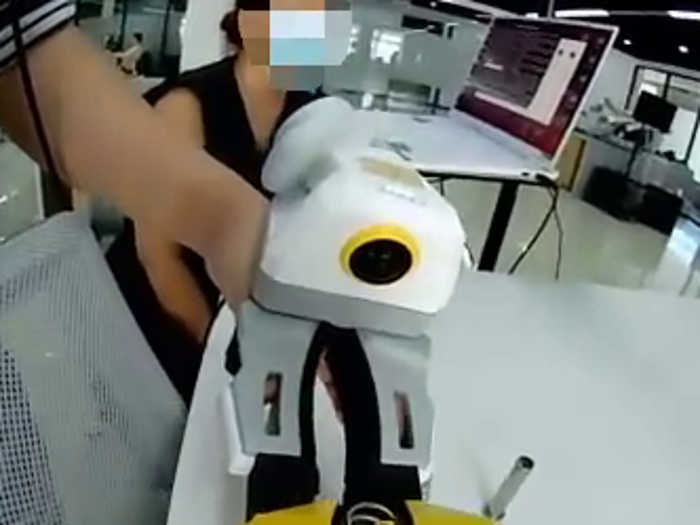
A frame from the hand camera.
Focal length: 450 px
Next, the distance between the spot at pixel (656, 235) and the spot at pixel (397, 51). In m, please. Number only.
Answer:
3.615
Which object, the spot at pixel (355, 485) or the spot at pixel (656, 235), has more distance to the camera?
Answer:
spot at pixel (656, 235)
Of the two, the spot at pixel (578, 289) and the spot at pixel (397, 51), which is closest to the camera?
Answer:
spot at pixel (578, 289)
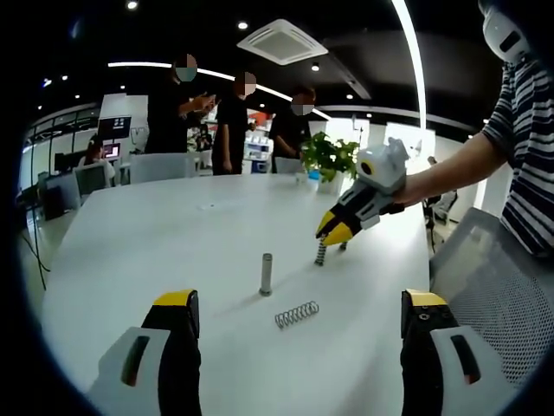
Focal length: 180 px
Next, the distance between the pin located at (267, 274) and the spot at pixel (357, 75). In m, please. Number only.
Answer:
3.972
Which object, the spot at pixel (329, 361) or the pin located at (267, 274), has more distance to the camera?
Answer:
pin located at (267, 274)
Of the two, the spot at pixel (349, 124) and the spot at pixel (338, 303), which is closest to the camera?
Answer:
spot at pixel (338, 303)
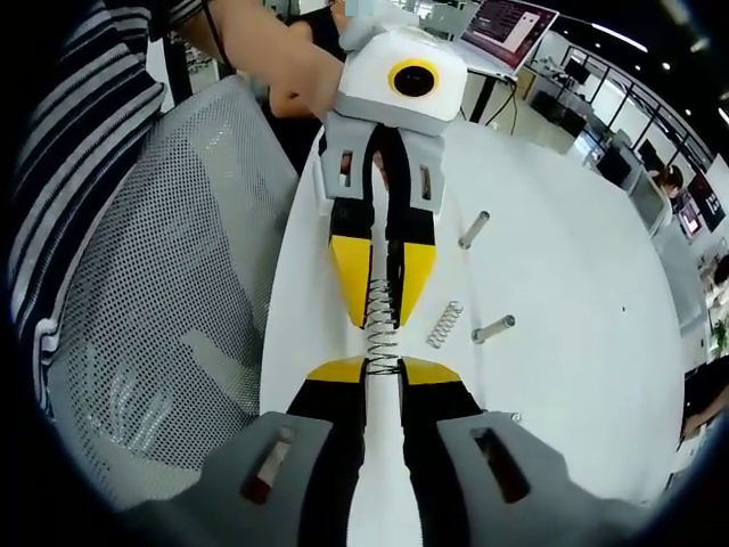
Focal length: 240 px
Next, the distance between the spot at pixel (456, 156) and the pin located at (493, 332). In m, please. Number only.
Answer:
0.350
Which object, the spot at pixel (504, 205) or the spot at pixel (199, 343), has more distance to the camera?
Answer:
spot at pixel (504, 205)
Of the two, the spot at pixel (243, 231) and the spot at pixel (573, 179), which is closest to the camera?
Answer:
spot at pixel (243, 231)
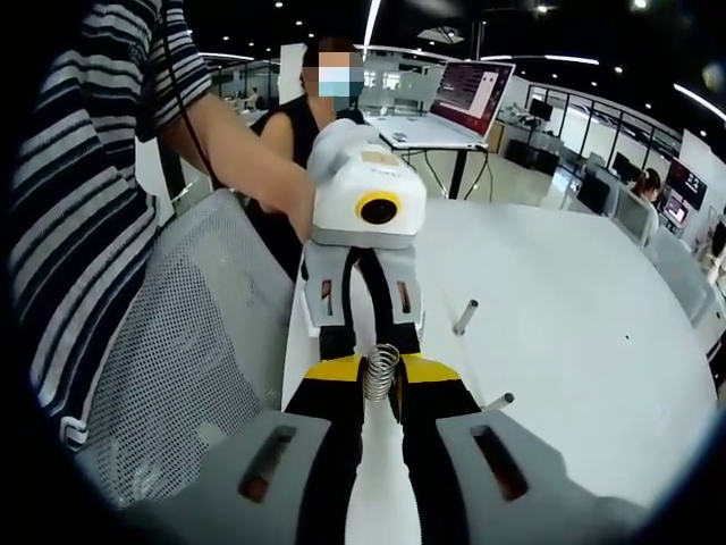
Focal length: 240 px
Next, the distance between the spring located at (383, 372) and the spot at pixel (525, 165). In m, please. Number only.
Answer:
5.102
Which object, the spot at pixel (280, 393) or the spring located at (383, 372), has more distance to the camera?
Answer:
spot at pixel (280, 393)
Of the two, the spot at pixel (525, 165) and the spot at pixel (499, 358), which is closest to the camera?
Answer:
spot at pixel (499, 358)
